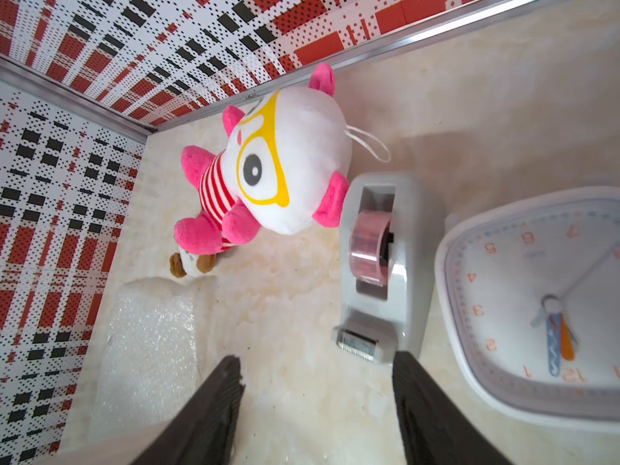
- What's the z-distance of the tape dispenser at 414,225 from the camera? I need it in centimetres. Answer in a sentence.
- From the viewpoint of this photo, the tape dispenser at 414,225 is 15.3cm away.
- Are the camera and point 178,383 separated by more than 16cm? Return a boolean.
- true
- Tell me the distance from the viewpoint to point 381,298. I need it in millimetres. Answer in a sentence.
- From the lens, point 381,298 is about 164mm away.
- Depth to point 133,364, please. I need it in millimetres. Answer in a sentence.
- The distance between the lens and point 133,364 is 415mm.
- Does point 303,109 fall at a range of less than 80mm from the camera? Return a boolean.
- false
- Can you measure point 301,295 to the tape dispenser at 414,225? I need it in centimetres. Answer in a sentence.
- Point 301,295 and the tape dispenser at 414,225 sit about 13.1cm from each other.
